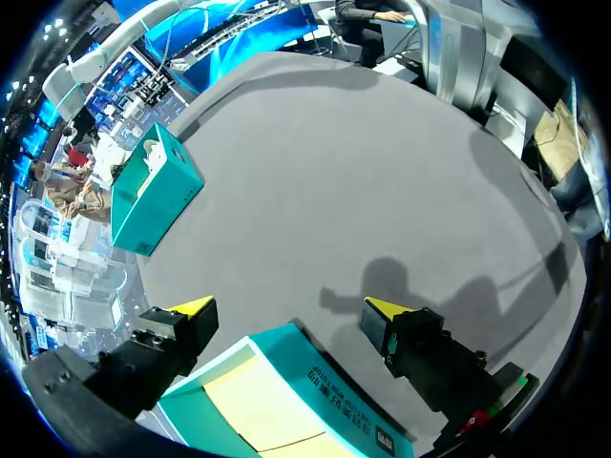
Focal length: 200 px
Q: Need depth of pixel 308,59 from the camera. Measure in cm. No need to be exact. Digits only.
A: 56
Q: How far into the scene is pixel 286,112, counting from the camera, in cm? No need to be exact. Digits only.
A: 48
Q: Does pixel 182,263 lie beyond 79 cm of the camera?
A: no
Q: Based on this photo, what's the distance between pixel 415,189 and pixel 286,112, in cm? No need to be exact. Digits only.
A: 38
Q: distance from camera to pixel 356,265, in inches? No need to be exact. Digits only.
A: 12
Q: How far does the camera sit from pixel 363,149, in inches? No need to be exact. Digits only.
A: 15
